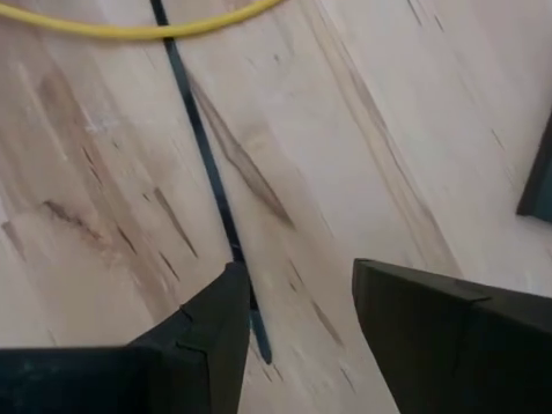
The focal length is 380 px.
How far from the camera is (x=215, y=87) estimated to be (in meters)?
0.168

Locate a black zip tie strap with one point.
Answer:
(212, 172)

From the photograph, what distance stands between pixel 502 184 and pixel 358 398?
11.6 centimetres

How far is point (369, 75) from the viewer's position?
6.65 inches

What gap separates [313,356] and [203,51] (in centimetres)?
14.6

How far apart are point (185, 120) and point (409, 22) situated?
0.360 feet

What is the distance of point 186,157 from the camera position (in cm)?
16.8

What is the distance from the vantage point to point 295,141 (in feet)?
0.553

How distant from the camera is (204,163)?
0.552ft

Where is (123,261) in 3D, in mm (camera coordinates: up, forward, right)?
(-25, 168, -70)

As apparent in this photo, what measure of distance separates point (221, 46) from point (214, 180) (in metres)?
0.061

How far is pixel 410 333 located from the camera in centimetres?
7.9

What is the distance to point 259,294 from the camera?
168 mm

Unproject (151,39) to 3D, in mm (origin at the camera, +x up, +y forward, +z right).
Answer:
(76, 168, -57)

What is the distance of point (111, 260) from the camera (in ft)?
0.550
